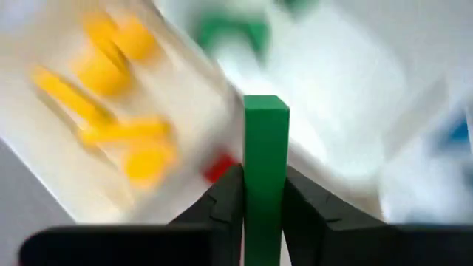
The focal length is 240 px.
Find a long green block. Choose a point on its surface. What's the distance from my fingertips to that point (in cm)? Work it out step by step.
Where the fingertips would meet: at (259, 173), depth ≈ 10.9 cm
Long green block: at (264, 154), depth ≈ 8.2 cm
Forward = object depth - fingertip depth = 8.2 - 10.9 = -2.7 cm
Right of the fingertips ≈ -0.1 cm
Down from the fingertips ≈ -1.1 cm
Distance = √(forward² + right² + down²) = √((-2.7)² + (-0.1)² + (-1.1)²) = 2.9 cm
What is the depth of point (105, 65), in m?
0.23
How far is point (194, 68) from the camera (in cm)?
23.5
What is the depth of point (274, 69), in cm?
22.9
